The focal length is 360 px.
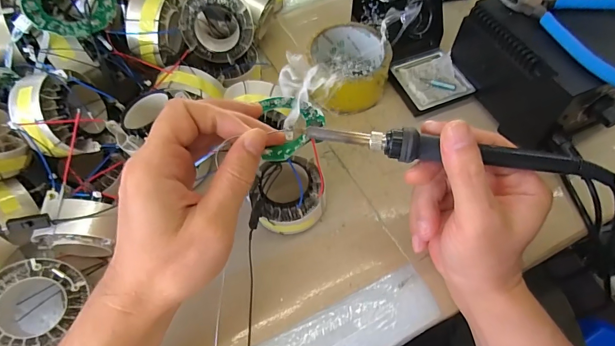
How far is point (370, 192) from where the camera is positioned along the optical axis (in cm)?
34.0

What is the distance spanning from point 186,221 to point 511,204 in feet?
0.644

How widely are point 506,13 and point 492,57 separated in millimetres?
40

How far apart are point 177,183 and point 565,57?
322mm

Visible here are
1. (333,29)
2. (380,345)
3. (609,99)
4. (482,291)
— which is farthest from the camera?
(333,29)

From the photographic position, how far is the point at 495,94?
1.171 feet

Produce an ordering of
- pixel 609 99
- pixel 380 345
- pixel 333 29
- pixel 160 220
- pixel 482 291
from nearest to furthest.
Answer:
pixel 160 220
pixel 482 291
pixel 380 345
pixel 609 99
pixel 333 29

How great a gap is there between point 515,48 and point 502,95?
0.050 meters

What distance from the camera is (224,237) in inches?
8.08

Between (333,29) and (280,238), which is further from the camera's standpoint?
(333,29)

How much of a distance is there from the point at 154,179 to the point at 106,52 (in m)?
0.193

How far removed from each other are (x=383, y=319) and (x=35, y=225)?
262 mm

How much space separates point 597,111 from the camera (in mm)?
312

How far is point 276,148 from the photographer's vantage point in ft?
0.834

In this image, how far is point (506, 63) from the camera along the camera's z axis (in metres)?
0.329

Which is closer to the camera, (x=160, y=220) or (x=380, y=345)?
(x=160, y=220)

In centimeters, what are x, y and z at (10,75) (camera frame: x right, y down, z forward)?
(-22.8, -7.5, 29.6)

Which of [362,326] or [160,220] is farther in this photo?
[362,326]

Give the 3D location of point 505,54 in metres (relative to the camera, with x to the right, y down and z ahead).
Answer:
(0.181, -0.108, 0.325)

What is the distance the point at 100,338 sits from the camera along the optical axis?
0.670ft

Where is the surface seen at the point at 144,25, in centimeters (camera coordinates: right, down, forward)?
(-13.9, -12.6, 32.4)

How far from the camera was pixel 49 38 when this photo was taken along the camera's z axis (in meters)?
0.309

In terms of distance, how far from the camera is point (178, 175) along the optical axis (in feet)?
0.679
